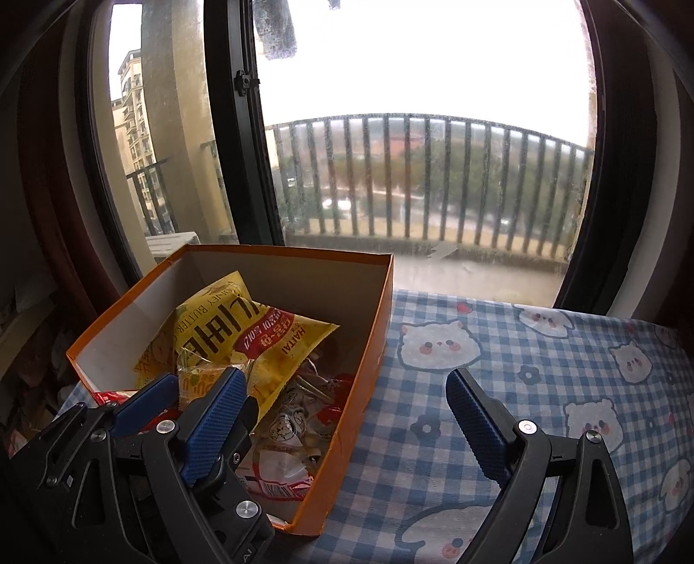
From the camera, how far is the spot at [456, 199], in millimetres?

about 473 millimetres

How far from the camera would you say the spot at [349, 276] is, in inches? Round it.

about 11 inches

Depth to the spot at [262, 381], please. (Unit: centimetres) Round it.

about 17 centimetres

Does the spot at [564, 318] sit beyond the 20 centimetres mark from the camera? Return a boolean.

true

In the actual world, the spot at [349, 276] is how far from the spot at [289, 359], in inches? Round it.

about 4 inches

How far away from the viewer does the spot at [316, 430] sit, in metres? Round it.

about 0.20 metres

